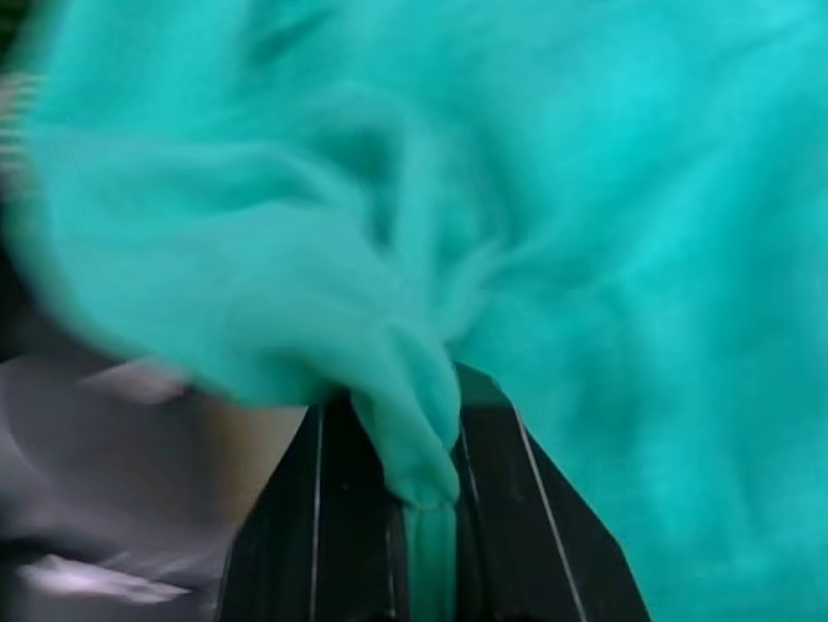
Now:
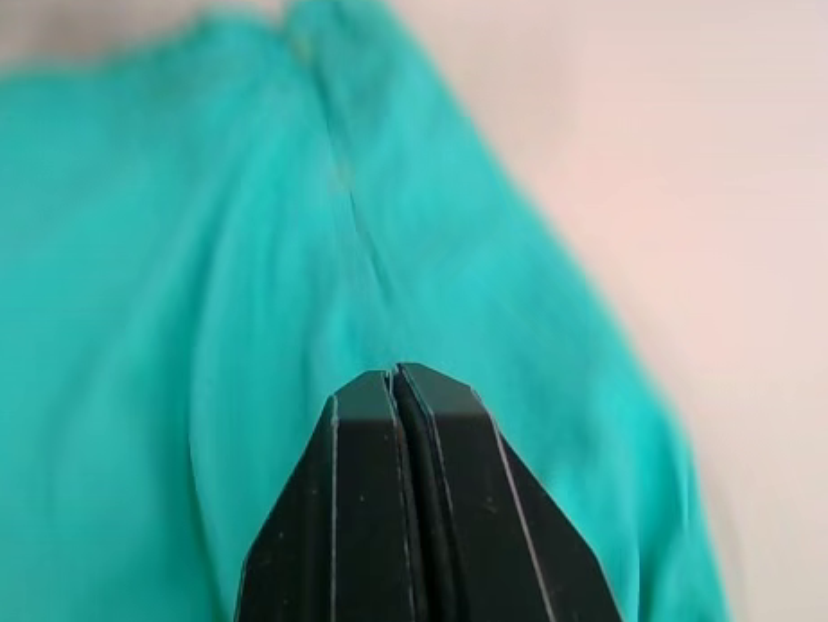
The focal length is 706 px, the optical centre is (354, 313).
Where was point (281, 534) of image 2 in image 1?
on the gripper
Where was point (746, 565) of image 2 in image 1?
out of view
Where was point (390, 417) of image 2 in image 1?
on the gripper
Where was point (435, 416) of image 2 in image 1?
on the gripper
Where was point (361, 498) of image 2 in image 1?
on the gripper
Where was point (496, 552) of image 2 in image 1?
on the gripper
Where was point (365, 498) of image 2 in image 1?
on the gripper
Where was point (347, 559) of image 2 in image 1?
on the gripper
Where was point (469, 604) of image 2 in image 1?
on the gripper
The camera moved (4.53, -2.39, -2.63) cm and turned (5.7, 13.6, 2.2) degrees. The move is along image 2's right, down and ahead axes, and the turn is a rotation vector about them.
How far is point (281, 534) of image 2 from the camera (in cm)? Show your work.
Same point in image 1: it moves with the camera, so can't triangulate
Depth ≈ 6.3 cm
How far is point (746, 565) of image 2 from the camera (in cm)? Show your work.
Same point in image 1: out of view, so can't triangulate
Depth ≈ 17.8 cm
